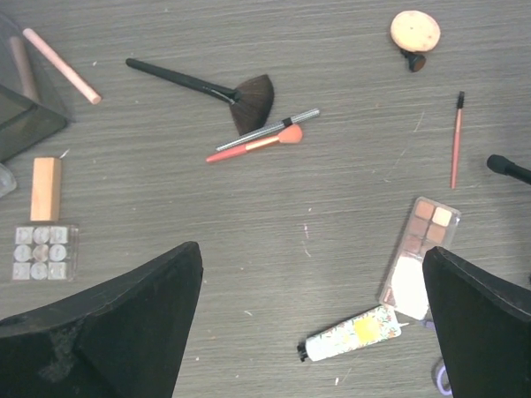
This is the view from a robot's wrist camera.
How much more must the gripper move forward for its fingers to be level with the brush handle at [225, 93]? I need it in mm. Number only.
315
